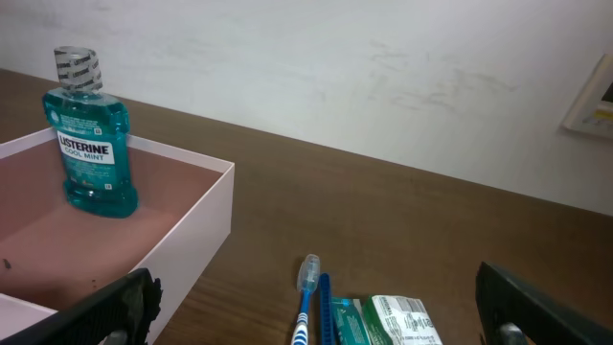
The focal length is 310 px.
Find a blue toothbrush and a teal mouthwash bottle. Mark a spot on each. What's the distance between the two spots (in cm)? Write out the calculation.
Blue toothbrush: at (309, 268), depth ~ 30.9 cm
Teal mouthwash bottle: at (86, 113), depth ~ 28.4 cm
Difference in the image plane ~ 25.5 cm
Depth difference = 30.9 - 28.4 = 2.5 cm
Total distance = sqrt(difference in the image plane**2 + depth difference**2) = sqrt(25.5**2 + 2.5**2) = 25.6 cm
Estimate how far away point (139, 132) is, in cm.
54.8
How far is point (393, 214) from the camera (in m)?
0.463
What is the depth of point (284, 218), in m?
0.411
